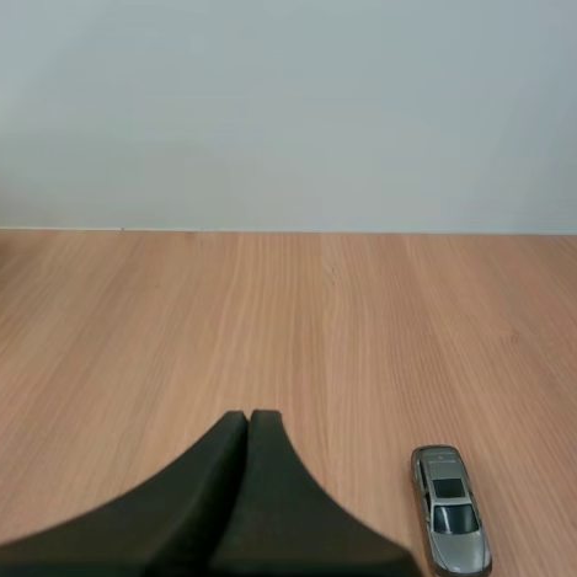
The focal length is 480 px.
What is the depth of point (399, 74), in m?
0.401
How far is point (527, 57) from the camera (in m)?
0.394
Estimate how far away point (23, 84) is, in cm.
40.5
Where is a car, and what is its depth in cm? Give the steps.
Position in the image: (450, 509)
Opposite edges: (422, 521), (477, 509)
Span in pixels = sqrt((477 - 422)^2 + (521 - 509)^2) = 56 px
Real span ≈ 2.6 cm
Distance = focal length * real span / span in pixels = 480 * 2.6 / 56 = 22.3 cm
